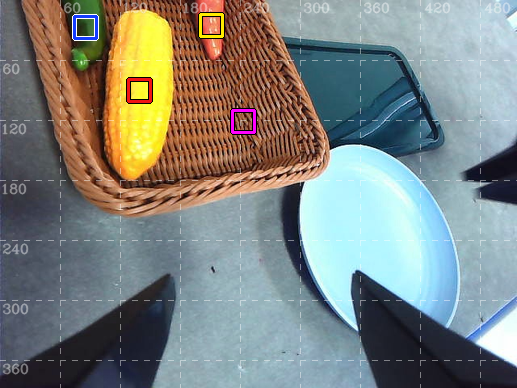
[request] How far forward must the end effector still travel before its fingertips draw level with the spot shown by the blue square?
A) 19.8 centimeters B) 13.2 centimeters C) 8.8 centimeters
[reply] A)
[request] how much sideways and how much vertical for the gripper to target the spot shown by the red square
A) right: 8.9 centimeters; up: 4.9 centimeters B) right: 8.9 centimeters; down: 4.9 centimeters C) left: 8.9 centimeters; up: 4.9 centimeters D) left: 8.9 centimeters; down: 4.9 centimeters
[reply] C)
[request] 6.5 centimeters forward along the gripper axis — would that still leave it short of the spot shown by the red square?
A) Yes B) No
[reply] A)
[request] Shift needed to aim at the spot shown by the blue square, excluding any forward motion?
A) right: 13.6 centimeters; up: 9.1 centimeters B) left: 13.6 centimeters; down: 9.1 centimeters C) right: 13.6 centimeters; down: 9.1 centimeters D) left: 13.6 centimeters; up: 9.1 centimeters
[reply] D)
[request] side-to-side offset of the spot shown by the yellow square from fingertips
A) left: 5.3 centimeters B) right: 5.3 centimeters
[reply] A)
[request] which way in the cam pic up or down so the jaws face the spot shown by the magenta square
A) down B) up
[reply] B)
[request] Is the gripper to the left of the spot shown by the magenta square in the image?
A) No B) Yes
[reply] A)
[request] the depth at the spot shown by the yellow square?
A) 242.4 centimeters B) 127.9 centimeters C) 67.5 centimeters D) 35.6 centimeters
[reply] D)
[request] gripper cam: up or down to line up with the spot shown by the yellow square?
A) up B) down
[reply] A)
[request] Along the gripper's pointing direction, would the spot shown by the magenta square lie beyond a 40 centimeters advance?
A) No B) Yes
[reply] A)
